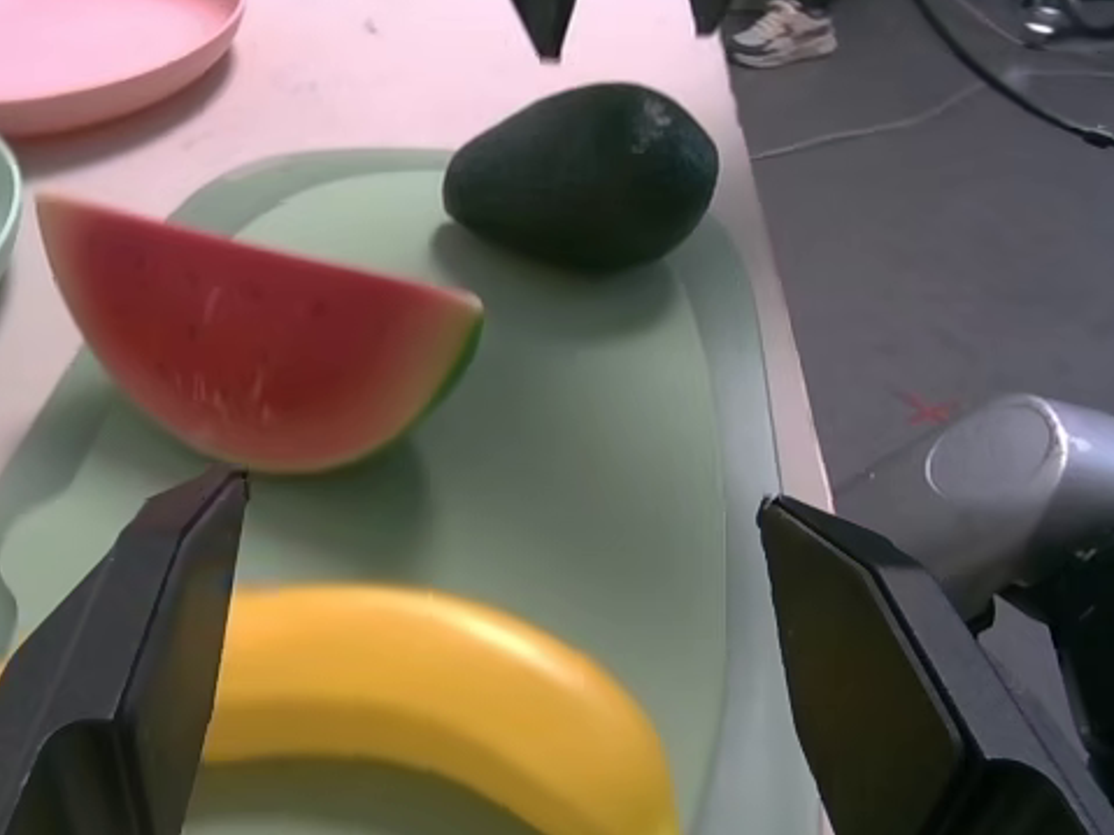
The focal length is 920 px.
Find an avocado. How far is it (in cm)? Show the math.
Location: (596, 177)
Opposite edges: (480, 136), (705, 211)
Span in the image = √((705 − 480)² + (211 − 136)²) = 237 px
Physical span ≈ 8.2 cm
Distance = focal length × physical span ÷ span in the image = 920 × 8.2 ÷ 237 = 31.8 cm
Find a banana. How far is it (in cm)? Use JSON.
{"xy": [431, 682], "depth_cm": 18.3}
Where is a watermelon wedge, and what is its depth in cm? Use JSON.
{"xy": [284, 364], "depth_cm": 22.1}
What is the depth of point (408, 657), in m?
0.186
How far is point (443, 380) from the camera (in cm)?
21.1
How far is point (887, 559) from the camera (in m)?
0.101
